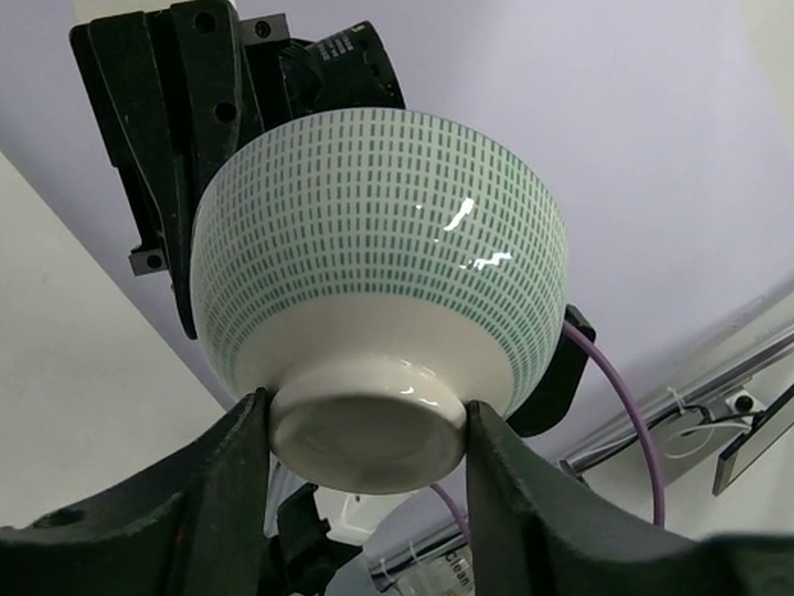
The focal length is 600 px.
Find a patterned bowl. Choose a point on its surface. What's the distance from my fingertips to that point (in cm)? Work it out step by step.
Where the fingertips would meet: at (373, 411), depth ~ 14.9 cm
Patterned bowl: at (377, 282), depth ~ 13.0 cm
Ahead = object depth - fingertip depth = 13.0 - 14.9 = -1.9 cm
Right of the fingertips ~ 0.2 cm
Down from the fingertips ~ -3.0 cm
Distance = sqrt(ahead**2 + right**2 + down**2) = sqrt((-1.9)**2 + 0.2**2 + (-3.0)**2) = 3.6 cm
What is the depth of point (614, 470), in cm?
90.7
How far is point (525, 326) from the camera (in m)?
0.148
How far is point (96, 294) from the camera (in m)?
0.732
